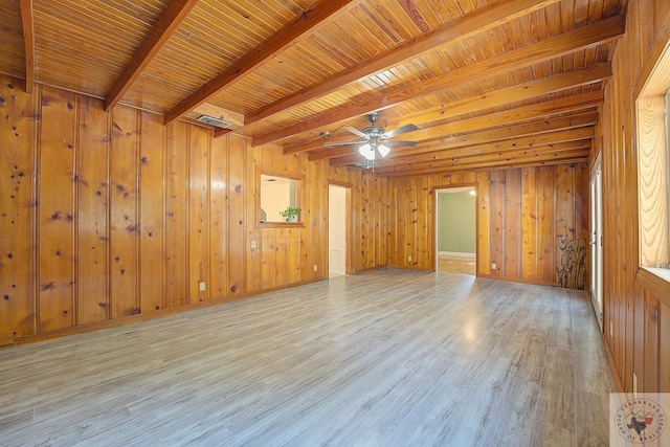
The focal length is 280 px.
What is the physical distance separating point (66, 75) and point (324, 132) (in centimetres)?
305

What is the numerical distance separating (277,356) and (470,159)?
5.23 metres

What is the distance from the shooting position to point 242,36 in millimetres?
2209

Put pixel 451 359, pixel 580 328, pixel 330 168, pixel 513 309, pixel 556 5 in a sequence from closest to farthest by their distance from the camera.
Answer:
pixel 556 5 < pixel 451 359 < pixel 580 328 < pixel 513 309 < pixel 330 168

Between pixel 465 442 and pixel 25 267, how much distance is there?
13.9 feet

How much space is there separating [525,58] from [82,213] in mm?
4741

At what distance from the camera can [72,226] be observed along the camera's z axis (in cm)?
317

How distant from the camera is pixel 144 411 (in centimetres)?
184

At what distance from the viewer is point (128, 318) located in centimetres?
351

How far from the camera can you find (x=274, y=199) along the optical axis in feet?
25.9

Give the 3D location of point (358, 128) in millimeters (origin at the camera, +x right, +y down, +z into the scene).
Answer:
(357, -1443, 4211)

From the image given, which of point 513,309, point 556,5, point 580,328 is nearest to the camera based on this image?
point 556,5

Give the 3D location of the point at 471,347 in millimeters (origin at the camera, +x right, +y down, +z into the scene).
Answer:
(1387, 1254, 2822)

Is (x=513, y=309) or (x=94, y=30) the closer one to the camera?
(x=94, y=30)

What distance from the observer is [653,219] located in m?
1.43

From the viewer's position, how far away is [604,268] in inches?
115

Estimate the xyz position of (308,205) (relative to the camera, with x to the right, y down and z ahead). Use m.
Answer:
(-0.56, -0.38, 5.86)

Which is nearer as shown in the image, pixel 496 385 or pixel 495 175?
pixel 496 385

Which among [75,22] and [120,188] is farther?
[120,188]

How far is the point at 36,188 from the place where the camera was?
116 inches

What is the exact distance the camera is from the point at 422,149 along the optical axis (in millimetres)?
5016

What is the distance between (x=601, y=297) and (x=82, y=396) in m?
5.38

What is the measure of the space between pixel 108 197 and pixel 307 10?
319 cm
